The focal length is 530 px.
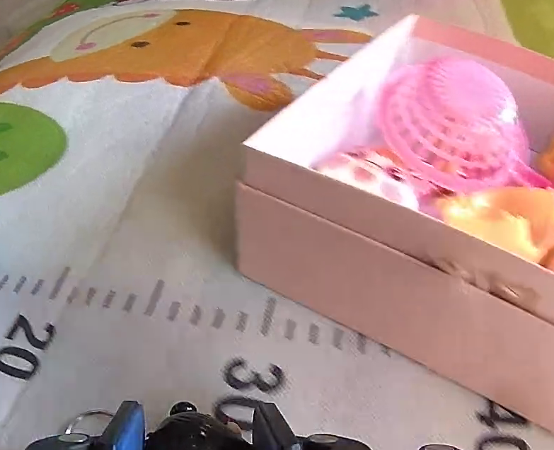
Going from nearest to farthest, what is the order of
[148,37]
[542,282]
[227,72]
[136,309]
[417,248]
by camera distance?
[542,282]
[417,248]
[136,309]
[227,72]
[148,37]

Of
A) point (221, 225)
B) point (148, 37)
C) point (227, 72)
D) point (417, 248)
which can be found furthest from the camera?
point (148, 37)

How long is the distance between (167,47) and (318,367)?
0.327m

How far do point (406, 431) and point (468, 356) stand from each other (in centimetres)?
3.6

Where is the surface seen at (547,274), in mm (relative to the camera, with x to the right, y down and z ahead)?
(84, 12, 146)

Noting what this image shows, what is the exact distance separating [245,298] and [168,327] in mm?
35

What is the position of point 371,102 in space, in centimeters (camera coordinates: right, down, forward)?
(5.5, -7.0, 29.6)

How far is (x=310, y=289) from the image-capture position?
21.4cm

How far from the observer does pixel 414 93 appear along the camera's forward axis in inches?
9.60

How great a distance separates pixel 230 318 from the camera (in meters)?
0.218

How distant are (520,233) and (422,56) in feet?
0.591

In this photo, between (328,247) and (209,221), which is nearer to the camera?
(328,247)

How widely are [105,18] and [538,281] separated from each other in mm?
501

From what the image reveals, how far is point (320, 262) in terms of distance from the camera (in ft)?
0.660

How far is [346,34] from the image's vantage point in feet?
1.508

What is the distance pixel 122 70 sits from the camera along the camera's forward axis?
15.44 inches

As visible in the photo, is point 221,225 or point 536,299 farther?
point 221,225

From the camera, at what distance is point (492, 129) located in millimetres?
230

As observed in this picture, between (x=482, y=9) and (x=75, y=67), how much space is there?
0.376m

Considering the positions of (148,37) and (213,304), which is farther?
(148,37)

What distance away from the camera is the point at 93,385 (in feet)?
0.630

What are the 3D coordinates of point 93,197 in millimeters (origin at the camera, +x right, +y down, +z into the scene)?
(-101, -16, 280)

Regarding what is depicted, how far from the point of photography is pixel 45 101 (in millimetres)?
363
